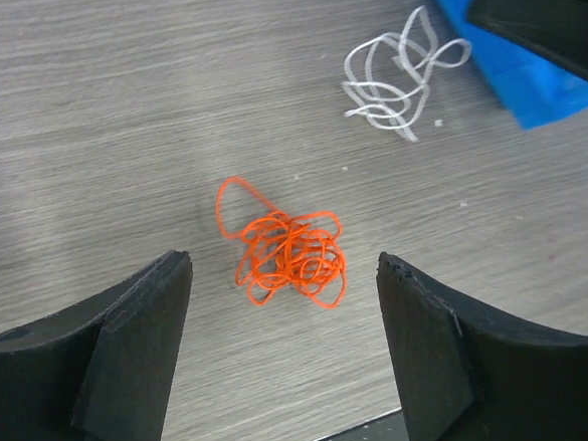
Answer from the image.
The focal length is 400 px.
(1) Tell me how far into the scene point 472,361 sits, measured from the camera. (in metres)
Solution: Approx. 0.075 m.
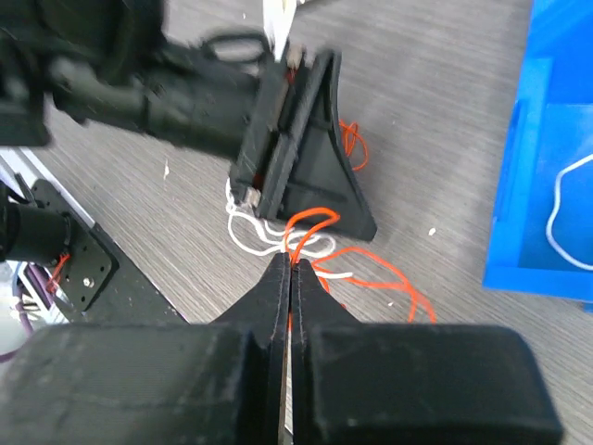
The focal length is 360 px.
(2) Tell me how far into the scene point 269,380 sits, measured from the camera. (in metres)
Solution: Approx. 0.053 m.
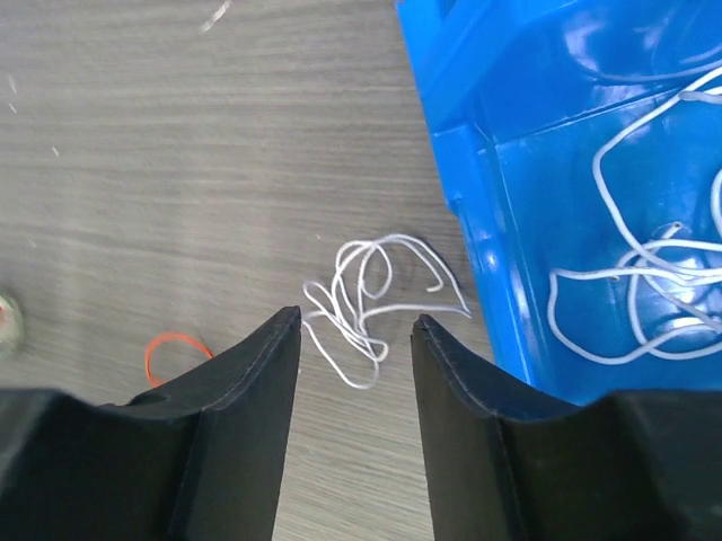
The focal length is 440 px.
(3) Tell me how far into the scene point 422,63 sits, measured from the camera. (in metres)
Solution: Approx. 0.161 m.
